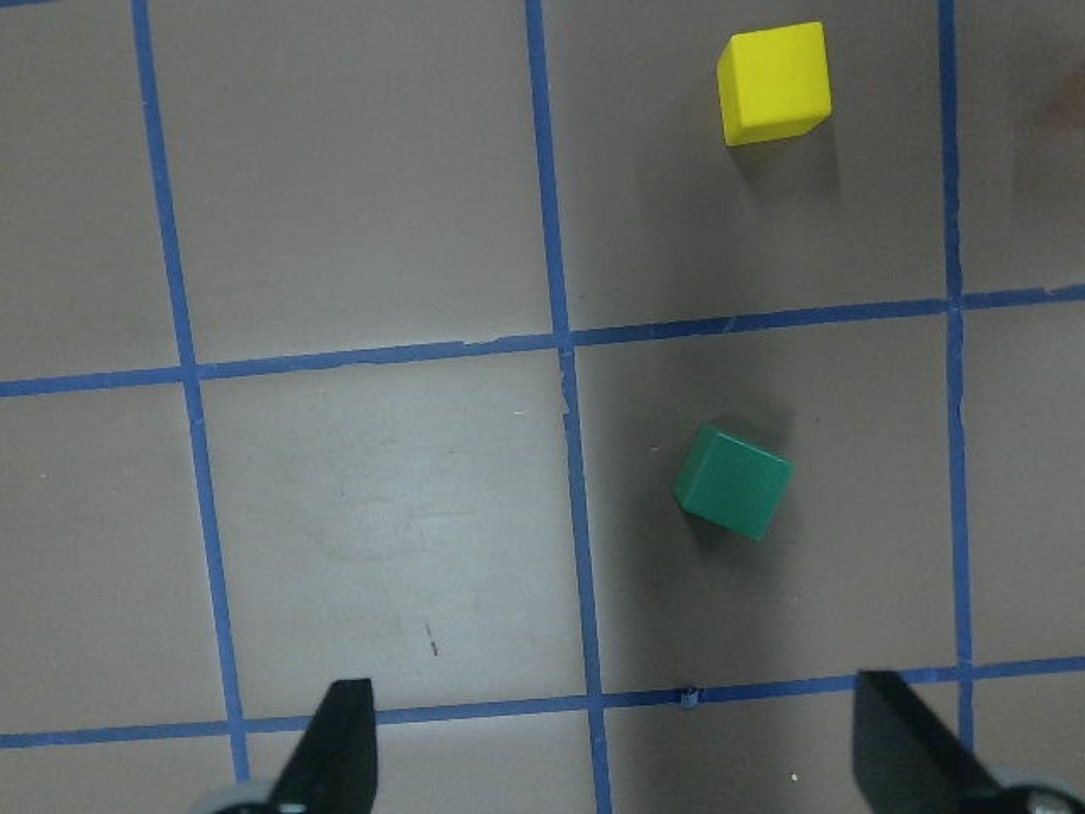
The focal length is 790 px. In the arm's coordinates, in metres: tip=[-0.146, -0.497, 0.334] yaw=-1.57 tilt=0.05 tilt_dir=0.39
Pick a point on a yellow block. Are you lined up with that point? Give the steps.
Yellow block: at (770, 72)
Spot straight below the gripper: (582, 466)
Offset right in the image ≈ 0.103 m
Offset up in the image ≈ 0.221 m
Image right, in the arm's axes = (cos(yaw), sin(yaw)) = (cos(-1.57), sin(-1.57)) = (0.001, -1.000)
Image up, in the arm's axes = (-sin(yaw), cos(yaw)) = (1.000, 0.001)
Move = offset right × image right + offset up × image up = 0.103 × (0.001, -1.000) + 0.221 × (1.000, 0.001) = (0.221, -0.103) m
Target = tip + move = (-0.146, -0.497) + (0.221, -0.103) = (0.075, -0.600) m
Length of the move = √(0.221² + (-0.103)²) = 0.244 m
Lined up (within 0.02 m)? 0.244 ≥ 0.02, so no
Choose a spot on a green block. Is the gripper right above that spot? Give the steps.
Green block: at (733, 482)
Spot straight below the gripper: (582, 466)
Offset right in the image ≈ 0.085 m
Offset up in the image ≈ -0.003 m
Image right, in the arm's axes = (cos(yaw), sin(yaw)) = (cos(-1.57), sin(-1.57)) = (0.001, -1.000)
Image up, in the arm's axes = (-sin(yaw), cos(yaw)) = (1.000, 0.001)
Move = offset right × image right + offset up × image up = 0.085 × (0.001, -1.000) + (-0.003) × (1.000, 0.001) = (-0.003, -0.085) m
Target = tip + move = (-0.146, -0.497) + (-0.003, -0.085) = (-0.149, -0.582) m
Length of the move = √((-0.003)² + (-0.085)²) = 0.085 m
Lined up (within 0.02 m)? 0.085 ≥ 0.02, so no
